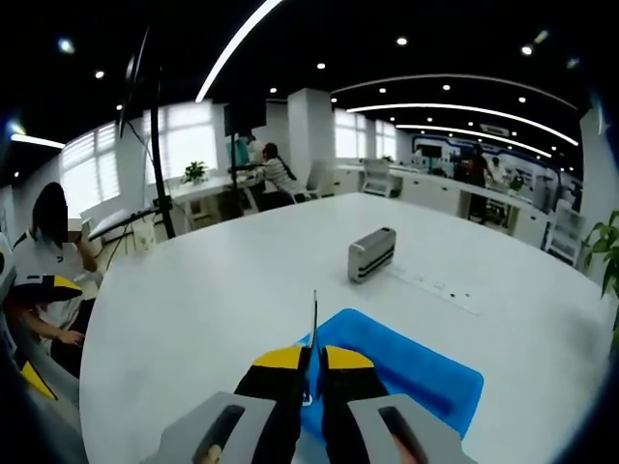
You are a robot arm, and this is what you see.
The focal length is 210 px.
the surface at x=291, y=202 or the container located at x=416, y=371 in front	container located at x=416, y=371
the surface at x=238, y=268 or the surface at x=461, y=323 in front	surface at x=461, y=323
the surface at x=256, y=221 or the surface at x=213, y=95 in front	surface at x=256, y=221
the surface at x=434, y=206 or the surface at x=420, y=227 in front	surface at x=420, y=227
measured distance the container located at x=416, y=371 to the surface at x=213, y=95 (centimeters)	509.7
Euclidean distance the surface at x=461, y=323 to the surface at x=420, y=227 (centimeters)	40.9
